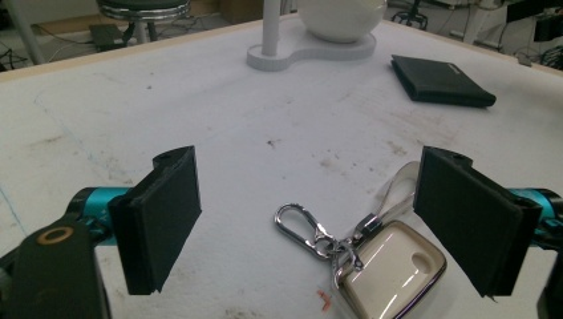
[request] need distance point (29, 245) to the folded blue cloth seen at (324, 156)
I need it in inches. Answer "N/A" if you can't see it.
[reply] N/A
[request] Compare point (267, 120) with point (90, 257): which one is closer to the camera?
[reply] point (90, 257)
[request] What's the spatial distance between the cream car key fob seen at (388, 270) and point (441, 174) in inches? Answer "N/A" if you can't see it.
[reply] 3.5
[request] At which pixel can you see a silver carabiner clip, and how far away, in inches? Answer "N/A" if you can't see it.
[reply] (306, 233), 7.4 inches
